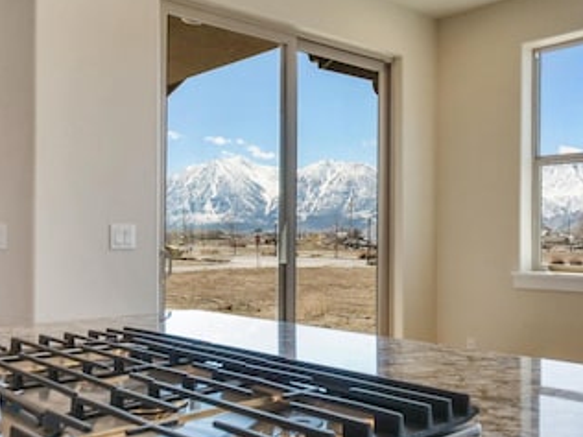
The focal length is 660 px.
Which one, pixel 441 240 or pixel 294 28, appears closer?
pixel 294 28

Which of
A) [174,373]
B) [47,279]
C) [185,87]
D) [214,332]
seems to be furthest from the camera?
[185,87]

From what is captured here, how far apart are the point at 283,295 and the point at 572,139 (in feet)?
6.36

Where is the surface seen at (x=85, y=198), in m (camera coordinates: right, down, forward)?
(-0.83, -0.08, 2.85)

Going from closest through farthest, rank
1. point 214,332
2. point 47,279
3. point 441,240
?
point 214,332, point 47,279, point 441,240

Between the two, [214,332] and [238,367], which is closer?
[238,367]

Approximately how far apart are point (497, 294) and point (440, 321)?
508 millimetres

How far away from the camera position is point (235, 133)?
3.53m

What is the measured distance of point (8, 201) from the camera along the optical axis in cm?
296

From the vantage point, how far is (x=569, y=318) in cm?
356

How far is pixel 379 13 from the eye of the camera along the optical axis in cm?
403

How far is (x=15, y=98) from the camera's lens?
114 inches

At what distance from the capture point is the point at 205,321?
1806mm

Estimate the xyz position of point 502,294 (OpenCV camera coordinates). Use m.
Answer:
(1.31, 0.47, 3.92)

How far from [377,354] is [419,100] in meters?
3.25

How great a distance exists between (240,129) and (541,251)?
1.95m

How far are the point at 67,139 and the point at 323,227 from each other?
62.9 inches

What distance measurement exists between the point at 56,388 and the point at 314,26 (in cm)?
312

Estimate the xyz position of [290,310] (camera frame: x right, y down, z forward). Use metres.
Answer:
(0.01, 0.52, 3.69)

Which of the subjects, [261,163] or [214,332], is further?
[261,163]

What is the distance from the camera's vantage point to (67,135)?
2805 mm

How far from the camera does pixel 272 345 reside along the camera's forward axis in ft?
4.46

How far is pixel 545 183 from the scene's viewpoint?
3.87m
